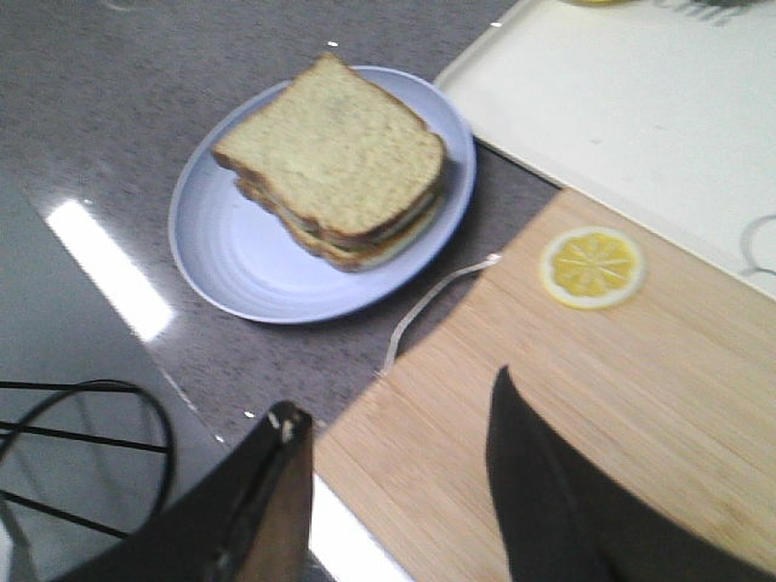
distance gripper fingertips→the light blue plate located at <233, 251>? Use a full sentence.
Distance from the claw tips to the light blue plate located at <233, 251> is estimated at 35.6 centimeters.
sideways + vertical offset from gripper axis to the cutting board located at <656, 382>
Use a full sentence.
In the gripper's frame, pointing the fingers straight at the cutting board located at <656, 382> calls for a shift of 14.1 centimeters to the right and 9.4 centimeters down.
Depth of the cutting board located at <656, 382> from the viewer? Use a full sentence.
Looking through the camera, the cutting board located at <656, 382> is about 32.1 centimeters away.
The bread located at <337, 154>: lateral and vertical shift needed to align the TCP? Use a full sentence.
Getting the TCP in line with the bread located at <337, 154> takes 3.6 centimeters to the left and 0.8 centimeters up.
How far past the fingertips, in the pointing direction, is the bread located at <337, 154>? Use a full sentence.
For the fingertips to be even with the bread located at <337, 154>, the arm must advance 30.3 centimeters.
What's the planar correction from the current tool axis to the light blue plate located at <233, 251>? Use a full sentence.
In gripper coordinates, pointing the fingers straight at the light blue plate located at <233, 251> calls for a shift of 11.9 centimeters to the left and 6.9 centimeters down.
